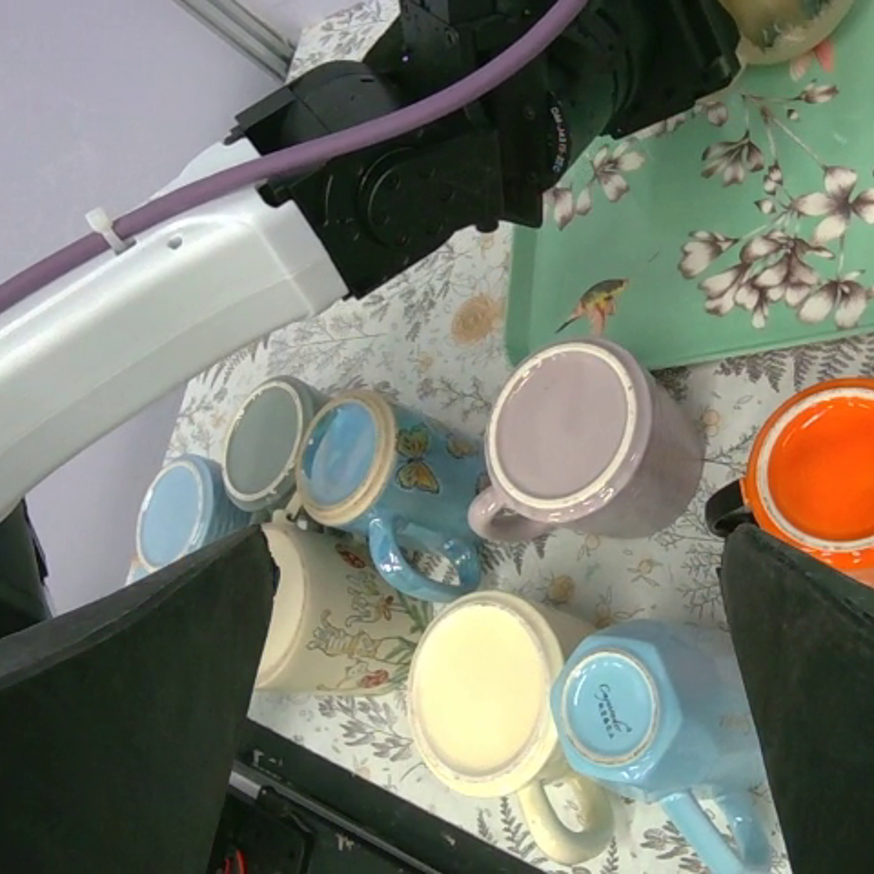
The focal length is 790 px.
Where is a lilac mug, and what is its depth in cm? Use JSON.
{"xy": [596, 450], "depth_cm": 39.6}
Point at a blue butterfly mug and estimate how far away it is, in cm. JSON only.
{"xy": [392, 472], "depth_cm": 44.7}
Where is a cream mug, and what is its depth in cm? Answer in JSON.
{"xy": [499, 641], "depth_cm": 39.7}
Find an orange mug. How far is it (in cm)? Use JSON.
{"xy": [863, 483], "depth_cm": 31.7}
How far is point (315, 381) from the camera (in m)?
0.692
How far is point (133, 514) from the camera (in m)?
0.846
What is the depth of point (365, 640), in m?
0.487
